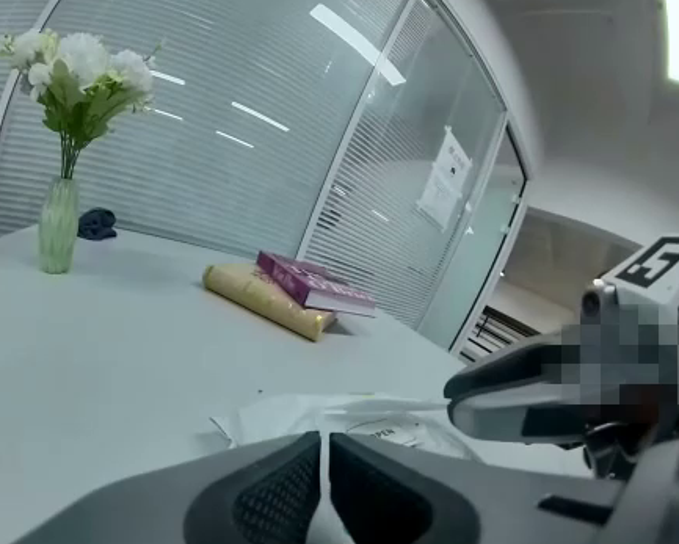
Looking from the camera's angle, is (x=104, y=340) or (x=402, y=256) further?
(x=402, y=256)

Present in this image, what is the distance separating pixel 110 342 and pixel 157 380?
2.73 inches

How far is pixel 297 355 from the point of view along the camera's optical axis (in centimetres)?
28.3

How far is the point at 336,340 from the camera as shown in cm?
38.2

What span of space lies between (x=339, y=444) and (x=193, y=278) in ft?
1.395

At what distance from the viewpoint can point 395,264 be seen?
131.0 centimetres

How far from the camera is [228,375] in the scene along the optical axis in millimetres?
191

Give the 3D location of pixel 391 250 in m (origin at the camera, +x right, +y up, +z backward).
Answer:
(0.271, 0.119, -1.251)

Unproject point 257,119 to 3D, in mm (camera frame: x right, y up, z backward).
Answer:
(-252, 503, -702)

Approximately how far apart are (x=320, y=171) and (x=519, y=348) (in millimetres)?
875

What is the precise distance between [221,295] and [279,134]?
0.637 m

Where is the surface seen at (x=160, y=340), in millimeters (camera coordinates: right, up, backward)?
(-181, -64, -195)

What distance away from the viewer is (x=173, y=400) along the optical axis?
0.136 metres

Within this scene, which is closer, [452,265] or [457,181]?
[457,181]

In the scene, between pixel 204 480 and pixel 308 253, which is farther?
pixel 308 253

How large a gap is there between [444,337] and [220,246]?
2.145 meters

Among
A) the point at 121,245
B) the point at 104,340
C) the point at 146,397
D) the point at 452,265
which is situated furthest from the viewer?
the point at 452,265

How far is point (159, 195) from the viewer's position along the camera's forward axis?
1.967ft

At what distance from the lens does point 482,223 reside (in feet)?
6.159

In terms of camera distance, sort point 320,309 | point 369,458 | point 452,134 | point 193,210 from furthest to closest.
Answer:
point 452,134, point 193,210, point 320,309, point 369,458

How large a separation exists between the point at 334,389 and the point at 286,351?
80mm

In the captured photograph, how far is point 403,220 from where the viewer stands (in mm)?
1232

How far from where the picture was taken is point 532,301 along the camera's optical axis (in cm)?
385.2
